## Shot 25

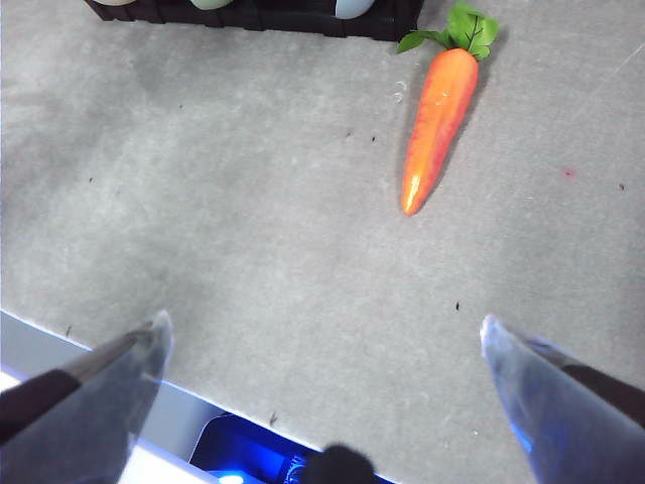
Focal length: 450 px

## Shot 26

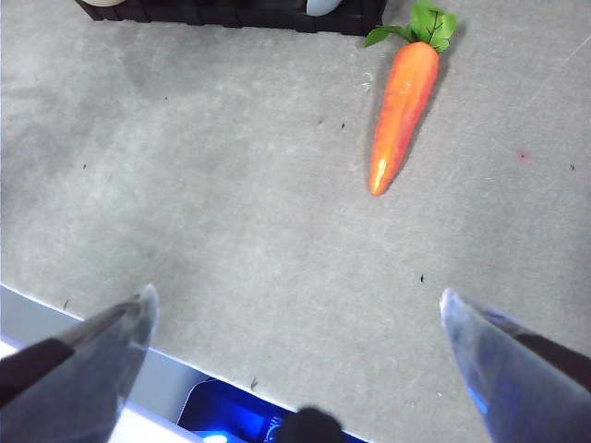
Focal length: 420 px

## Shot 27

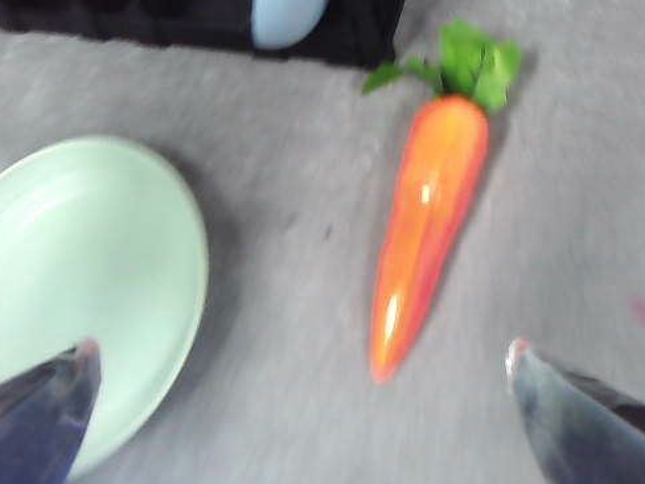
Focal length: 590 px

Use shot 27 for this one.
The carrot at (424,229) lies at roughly 29.2 centimetres from the camera.
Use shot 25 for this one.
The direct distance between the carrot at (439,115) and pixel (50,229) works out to 40.1 centimetres.
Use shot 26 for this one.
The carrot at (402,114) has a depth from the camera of 36.1 centimetres.
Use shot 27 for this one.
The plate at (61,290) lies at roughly 37.5 centimetres from the camera.
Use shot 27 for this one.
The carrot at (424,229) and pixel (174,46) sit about 23.5 centimetres from each other.
